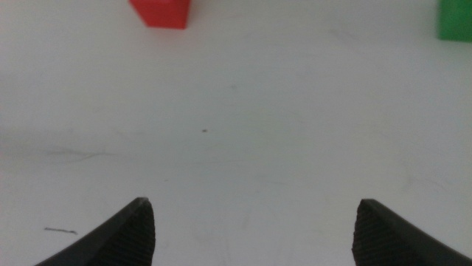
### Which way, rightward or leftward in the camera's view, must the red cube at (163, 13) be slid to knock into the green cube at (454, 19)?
rightward

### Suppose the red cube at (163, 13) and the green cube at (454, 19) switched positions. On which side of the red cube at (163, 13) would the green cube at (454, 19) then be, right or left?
left

